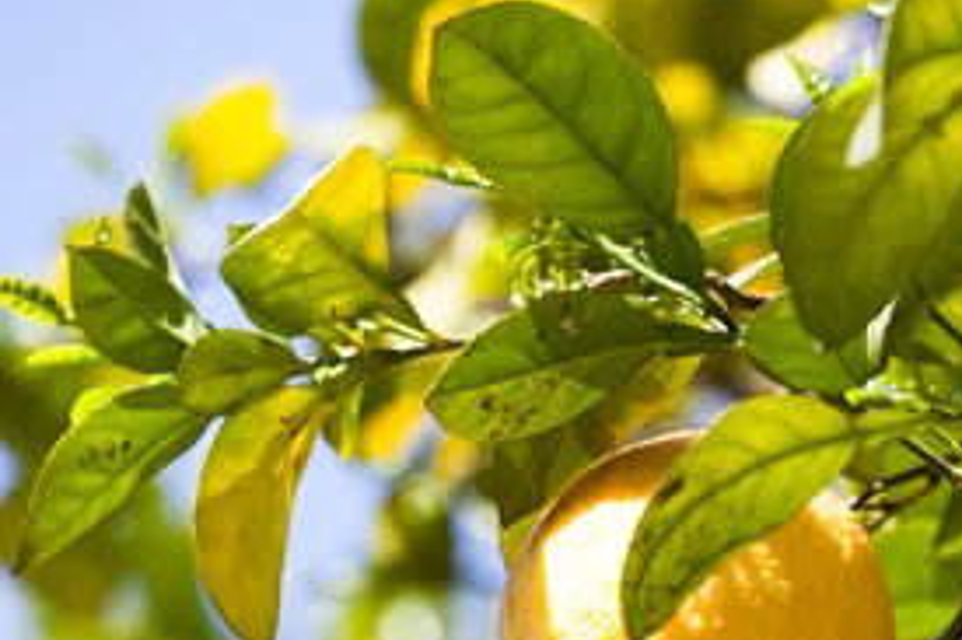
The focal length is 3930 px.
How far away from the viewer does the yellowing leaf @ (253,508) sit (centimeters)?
74.7 centimeters.
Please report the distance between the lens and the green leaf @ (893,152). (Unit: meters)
0.634 meters.
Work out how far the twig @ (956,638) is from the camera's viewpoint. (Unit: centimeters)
77.8 centimeters.
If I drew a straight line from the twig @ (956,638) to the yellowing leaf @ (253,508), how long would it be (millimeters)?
141 millimeters.
